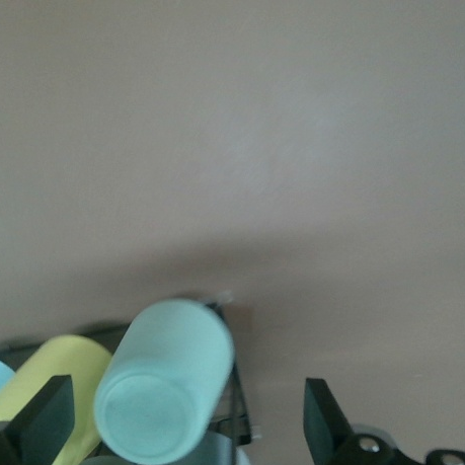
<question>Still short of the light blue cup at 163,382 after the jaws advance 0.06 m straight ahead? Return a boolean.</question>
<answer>False</answer>
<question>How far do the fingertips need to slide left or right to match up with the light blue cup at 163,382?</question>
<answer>Should be 0.017 m to the left.</answer>
